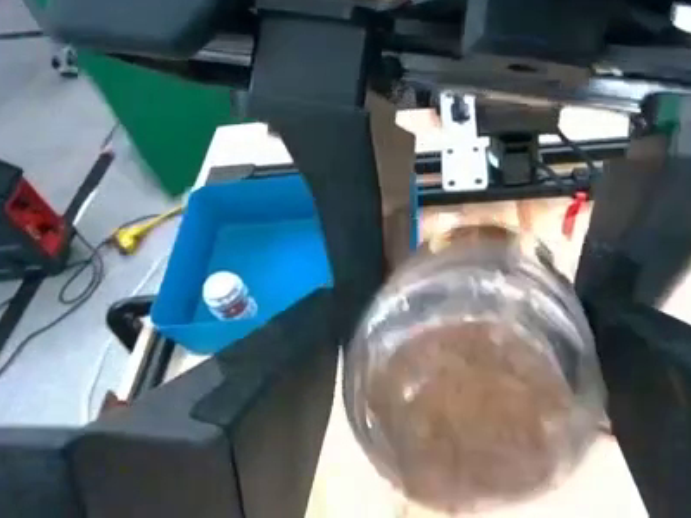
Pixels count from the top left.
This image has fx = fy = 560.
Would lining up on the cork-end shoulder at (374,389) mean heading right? no
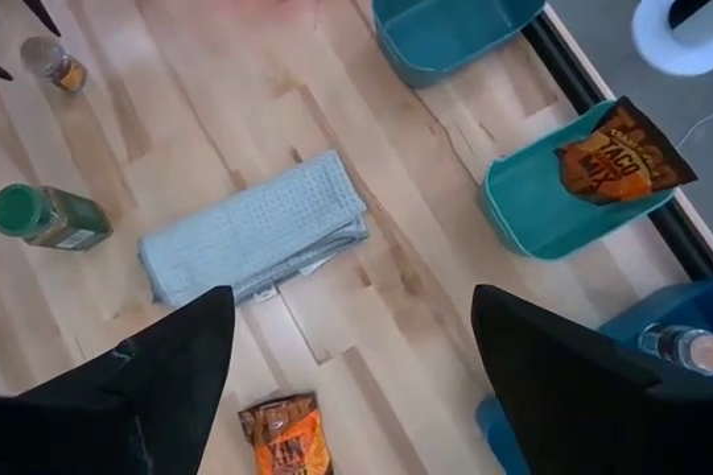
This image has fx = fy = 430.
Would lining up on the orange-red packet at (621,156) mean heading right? yes
